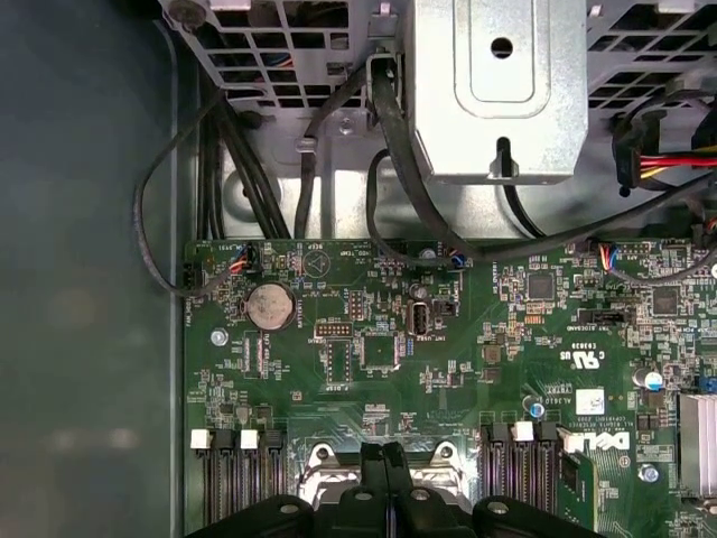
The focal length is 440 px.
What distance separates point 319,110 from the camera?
20.6cm

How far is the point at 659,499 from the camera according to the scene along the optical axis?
0.20m

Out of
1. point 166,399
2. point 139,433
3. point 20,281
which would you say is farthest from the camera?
point 166,399

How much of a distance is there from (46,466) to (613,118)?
0.870ft

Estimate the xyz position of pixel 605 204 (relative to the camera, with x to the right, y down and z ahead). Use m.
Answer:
(0.122, -0.034, 0.217)

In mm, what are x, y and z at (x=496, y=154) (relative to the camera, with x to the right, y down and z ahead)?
(38, -33, 121)

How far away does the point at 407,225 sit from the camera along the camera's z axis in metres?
0.21

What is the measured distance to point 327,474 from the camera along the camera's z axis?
191 mm

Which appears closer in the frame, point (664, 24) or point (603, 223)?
point (664, 24)

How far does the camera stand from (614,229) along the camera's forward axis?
0.692ft

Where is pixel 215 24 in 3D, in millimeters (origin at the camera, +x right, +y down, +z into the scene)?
(-46, -80, 140)

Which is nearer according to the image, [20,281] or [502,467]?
[20,281]

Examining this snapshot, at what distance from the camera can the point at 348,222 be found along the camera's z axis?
0.708 ft

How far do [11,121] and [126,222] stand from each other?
5.5 cm

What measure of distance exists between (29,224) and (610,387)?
227mm

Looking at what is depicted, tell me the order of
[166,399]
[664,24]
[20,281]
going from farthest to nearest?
[166,399] → [664,24] → [20,281]

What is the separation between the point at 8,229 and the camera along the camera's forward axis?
10.3 centimetres

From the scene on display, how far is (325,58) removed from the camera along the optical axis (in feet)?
0.54

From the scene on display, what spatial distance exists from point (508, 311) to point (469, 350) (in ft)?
0.08

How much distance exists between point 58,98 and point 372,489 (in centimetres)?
13.6

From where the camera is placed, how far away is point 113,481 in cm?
14.6

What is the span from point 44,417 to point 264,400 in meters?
0.10

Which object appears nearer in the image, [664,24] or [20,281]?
[20,281]
